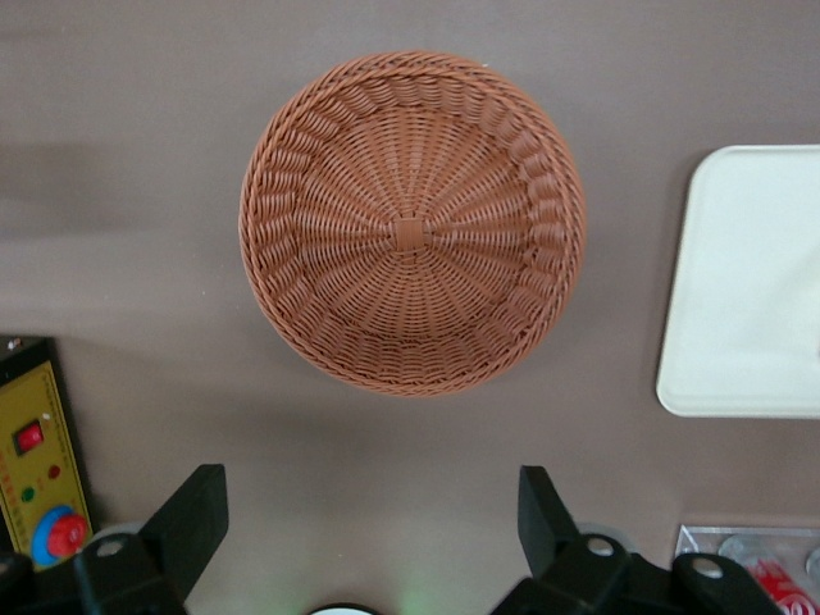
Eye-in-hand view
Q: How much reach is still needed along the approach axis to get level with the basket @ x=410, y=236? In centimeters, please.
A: 31.5
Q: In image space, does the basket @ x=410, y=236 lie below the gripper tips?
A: no
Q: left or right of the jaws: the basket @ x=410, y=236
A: right
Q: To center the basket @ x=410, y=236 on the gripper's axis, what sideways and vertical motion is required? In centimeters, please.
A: right 1.1, up 7.3
